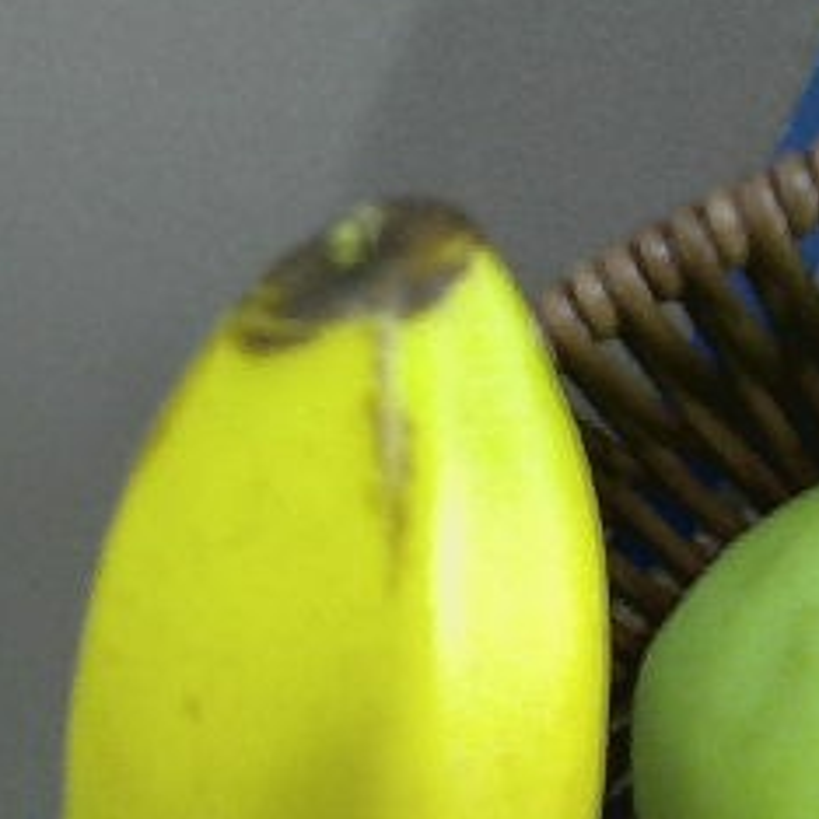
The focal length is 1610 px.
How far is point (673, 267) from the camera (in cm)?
14.8
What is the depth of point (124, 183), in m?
0.198
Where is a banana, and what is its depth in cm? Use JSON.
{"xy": [337, 712], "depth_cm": 10.4}
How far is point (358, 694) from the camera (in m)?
0.103
